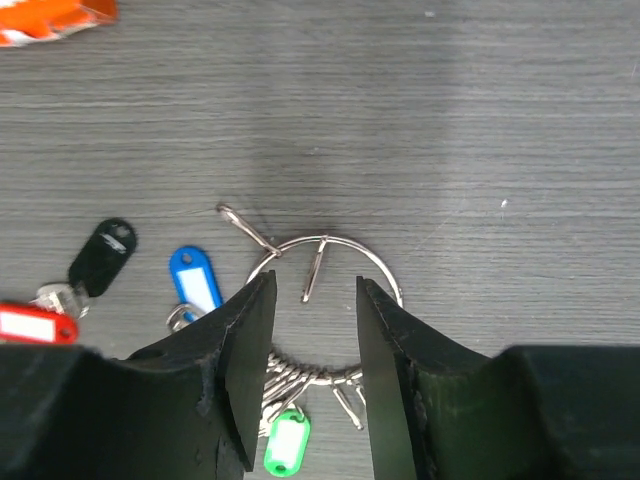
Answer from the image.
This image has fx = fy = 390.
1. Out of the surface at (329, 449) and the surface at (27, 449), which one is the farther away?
The surface at (329, 449), it's more distant.
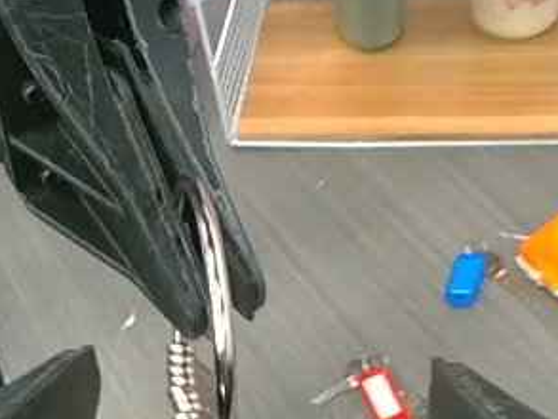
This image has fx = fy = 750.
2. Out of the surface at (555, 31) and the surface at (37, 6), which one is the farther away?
The surface at (555, 31), it's more distant.
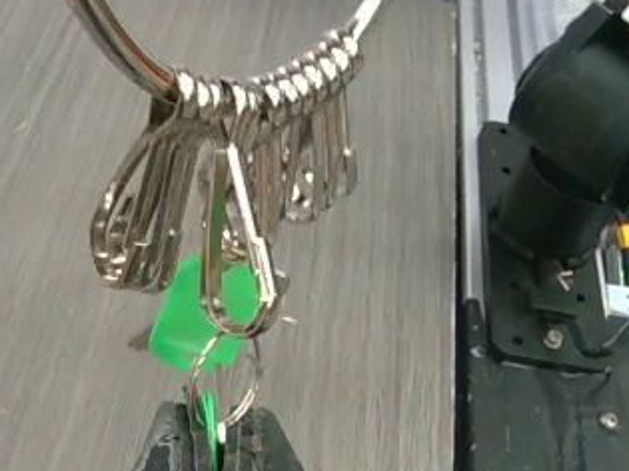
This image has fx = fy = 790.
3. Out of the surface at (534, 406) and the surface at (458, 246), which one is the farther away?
The surface at (458, 246), it's more distant.
